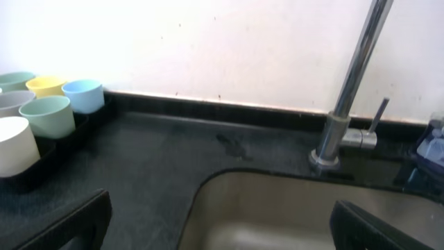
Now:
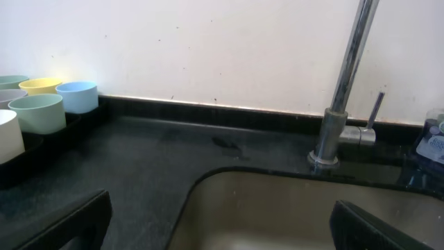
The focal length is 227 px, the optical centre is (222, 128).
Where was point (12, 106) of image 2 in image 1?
[23, 112]
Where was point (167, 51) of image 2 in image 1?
[170, 47]
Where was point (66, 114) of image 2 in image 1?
[75, 115]
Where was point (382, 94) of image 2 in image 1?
[386, 100]
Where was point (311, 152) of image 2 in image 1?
[313, 152]
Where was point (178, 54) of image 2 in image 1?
[182, 51]
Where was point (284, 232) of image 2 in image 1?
[284, 226]
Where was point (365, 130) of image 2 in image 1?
[367, 134]
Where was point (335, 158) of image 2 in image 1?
[336, 159]
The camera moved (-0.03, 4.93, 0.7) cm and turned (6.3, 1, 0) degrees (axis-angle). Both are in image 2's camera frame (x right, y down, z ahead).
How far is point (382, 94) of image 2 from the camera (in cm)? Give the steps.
Same point in image 1: (386, 100)
Lens distortion: small
With the camera's turn undone = (386, 100) rotated by (-6.3, -1, 0) degrees = (379, 125)
Disparity in y = 125 − 94 = 31 px
Pixels from centre = 125 − 128 = -3 px
Depth = (focal length × move down − pixels from centre × move ahead) / disparity = (227 × 4.93 − (-3) × 0.7) / 31 = (1119.11 − (-2.1)) / 31 = 1121.21 / 31 = 36.2 cm
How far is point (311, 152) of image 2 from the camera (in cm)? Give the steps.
Same point in image 1: (313, 152)
Lens distortion: small
With the camera's turn undone = (313, 152) rotated by (-6.3, -1, 0) degrees = (310, 177)
Disparity in y = 177 − 152 = 25 px
Pixels from centre = 177 − 128 = 49 px
Depth = (focal length × move down − pixels from centre × move ahead) / disparity = (227 × 4.93 − 49 × 0.7) / 25 = (1119.11 − 34.3) / 25 = 1084.81 / 25 = 43.4 cm
